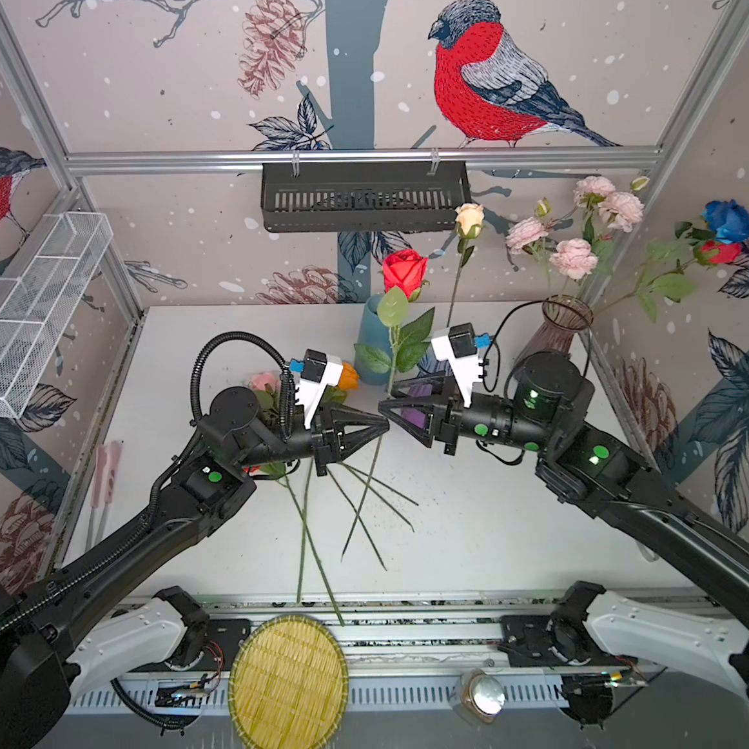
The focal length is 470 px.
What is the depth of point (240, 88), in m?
0.89
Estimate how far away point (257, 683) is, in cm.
70.3
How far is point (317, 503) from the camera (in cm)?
90.2
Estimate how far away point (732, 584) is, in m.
0.42
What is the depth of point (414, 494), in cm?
91.5
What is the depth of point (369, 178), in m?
0.98
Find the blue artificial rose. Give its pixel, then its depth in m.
(728, 222), 0.729 m
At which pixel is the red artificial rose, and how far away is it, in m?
(662, 275), 0.814 m
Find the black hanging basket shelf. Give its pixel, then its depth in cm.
(344, 194), 110.3 cm
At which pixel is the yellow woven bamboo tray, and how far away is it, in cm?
(289, 682), 70.4 cm
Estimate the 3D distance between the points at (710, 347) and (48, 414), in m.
1.25
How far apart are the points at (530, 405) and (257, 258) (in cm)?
85.1
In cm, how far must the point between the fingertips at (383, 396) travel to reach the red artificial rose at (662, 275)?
57.7
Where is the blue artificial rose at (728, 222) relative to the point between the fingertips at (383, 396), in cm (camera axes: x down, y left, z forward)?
-26.0, -55.0, 11.7
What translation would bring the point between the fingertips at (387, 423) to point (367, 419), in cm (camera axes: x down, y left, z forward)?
-0.7, 2.7, -1.4
